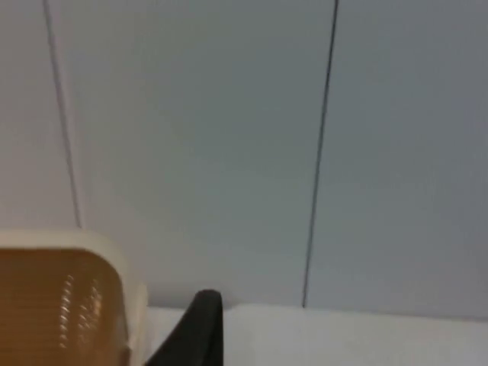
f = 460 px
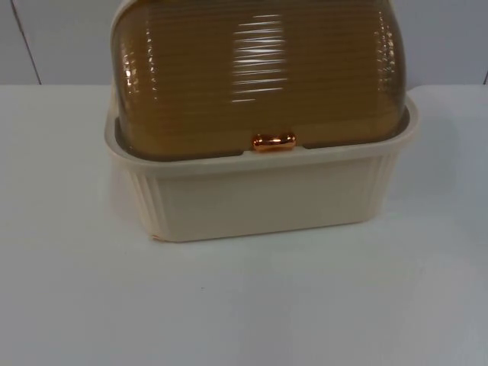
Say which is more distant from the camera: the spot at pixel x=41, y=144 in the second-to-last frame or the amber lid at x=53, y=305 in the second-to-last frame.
The spot at pixel x=41, y=144 in the second-to-last frame

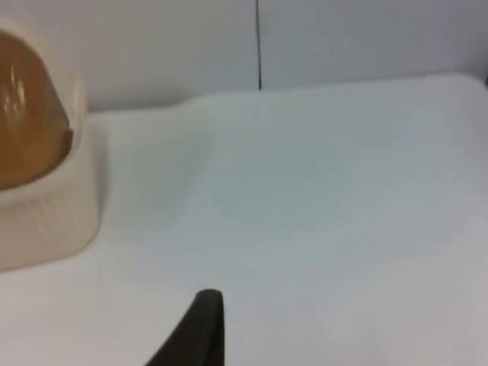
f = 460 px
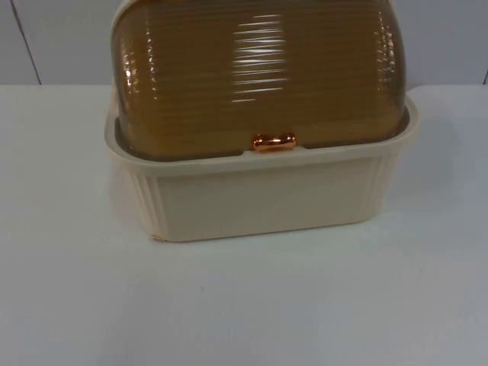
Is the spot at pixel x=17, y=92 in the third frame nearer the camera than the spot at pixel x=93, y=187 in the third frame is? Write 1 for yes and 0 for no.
1

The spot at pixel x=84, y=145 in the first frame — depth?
74.4 centimetres

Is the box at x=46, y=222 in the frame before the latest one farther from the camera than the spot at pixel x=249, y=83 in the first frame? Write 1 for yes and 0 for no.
0

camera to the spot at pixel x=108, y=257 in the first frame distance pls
55.0 centimetres

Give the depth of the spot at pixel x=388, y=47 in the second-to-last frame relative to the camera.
79.6 centimetres

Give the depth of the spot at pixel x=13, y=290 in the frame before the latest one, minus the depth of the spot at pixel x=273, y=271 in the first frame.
-31.3 centimetres

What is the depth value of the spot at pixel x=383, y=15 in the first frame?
63.4 centimetres

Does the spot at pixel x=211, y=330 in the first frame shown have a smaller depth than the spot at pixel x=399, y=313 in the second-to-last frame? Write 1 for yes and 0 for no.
1

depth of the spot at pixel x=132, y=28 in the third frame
73.6 centimetres

